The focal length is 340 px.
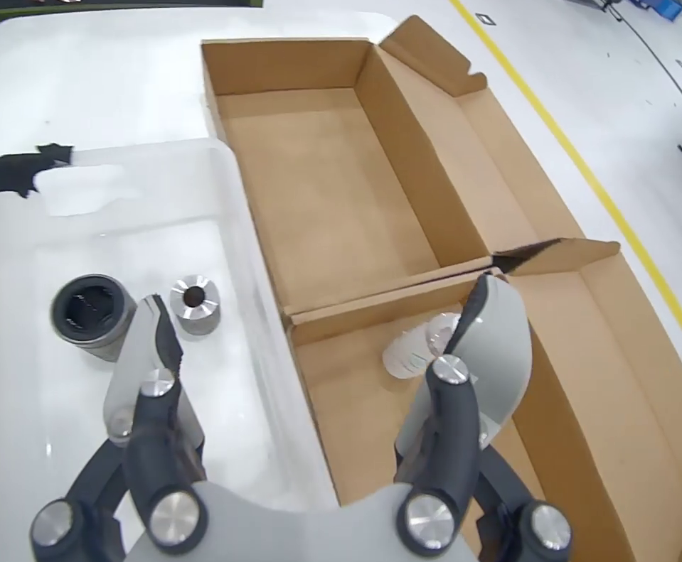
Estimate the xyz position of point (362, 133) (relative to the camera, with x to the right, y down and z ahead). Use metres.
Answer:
(0.025, -0.192, 0.448)

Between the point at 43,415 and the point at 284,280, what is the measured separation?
0.23m

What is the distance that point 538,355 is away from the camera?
0.32 metres

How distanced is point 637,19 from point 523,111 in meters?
3.42

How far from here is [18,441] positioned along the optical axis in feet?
0.75

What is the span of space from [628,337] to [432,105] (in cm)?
39.3

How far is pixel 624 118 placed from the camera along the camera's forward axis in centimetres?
220.9

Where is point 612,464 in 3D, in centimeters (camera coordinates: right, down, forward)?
(24.0, 16.2, 29.5)

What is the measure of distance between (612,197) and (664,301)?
562 millimetres

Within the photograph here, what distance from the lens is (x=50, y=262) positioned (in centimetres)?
28.4

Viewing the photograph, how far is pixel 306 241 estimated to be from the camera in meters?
0.36

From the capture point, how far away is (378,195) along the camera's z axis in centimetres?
41.4

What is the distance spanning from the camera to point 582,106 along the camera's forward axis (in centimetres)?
206.3

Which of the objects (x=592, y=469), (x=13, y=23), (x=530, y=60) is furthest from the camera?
(x=530, y=60)

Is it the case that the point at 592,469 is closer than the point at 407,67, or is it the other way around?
the point at 592,469

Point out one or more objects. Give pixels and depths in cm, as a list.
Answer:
- white bottle (409,354): 28.2 cm

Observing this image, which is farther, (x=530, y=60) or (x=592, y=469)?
(x=530, y=60)

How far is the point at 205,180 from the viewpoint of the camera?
0.990 ft
